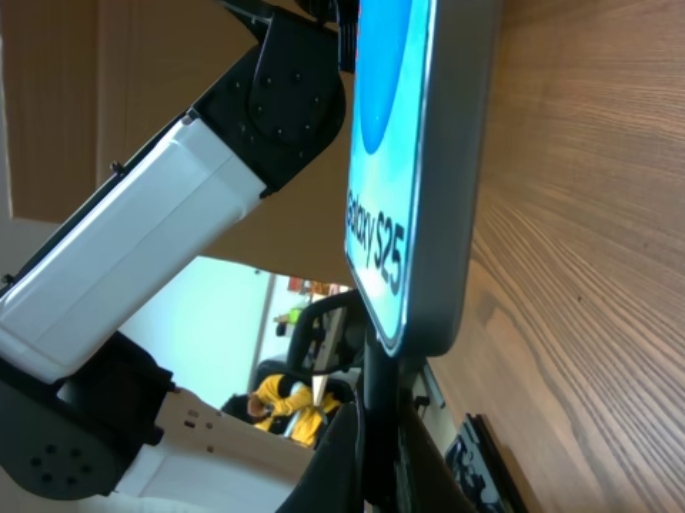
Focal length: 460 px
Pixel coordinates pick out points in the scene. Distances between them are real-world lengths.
straight-line distance point (139,257) to point (169,230): 0.024 meters
point (234,295) vs point (132,356) nearer: point (132,356)
camera range to point (504,305): 0.537 meters
sensor-to-point (678,443) distance: 0.287 meters
viewer distance to point (169,230): 0.263 meters
measured distance point (154,315) to point (504,305): 2.139 meters
